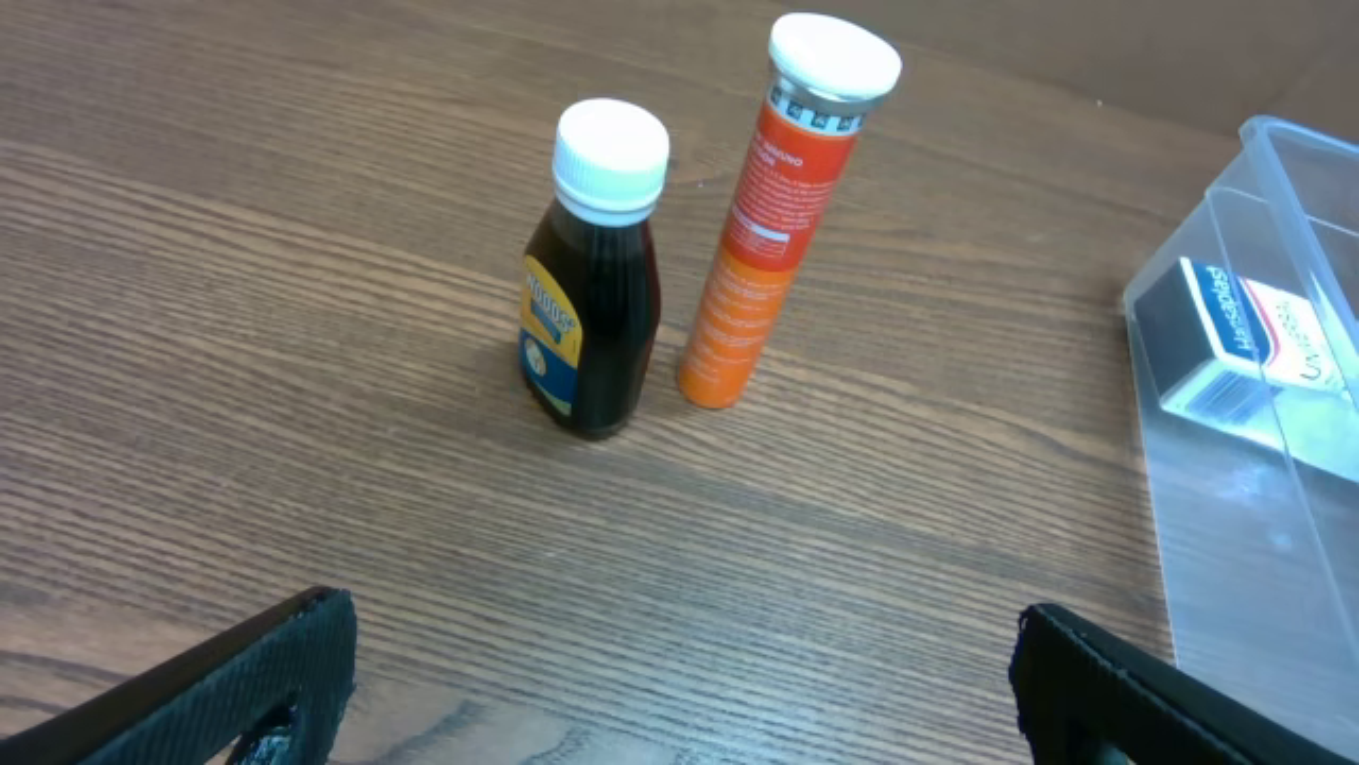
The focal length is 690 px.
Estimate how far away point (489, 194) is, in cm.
32.5
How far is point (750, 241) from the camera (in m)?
0.21
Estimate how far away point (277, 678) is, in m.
0.08
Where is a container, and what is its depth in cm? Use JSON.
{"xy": [1243, 294], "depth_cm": 27.1}
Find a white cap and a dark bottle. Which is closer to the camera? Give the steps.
White cap: at (610, 156), depth ~ 17.2 cm
Dark bottle: at (591, 285), depth ~ 19.9 cm
Depths: 17.2 < 19.9
Closer: white cap
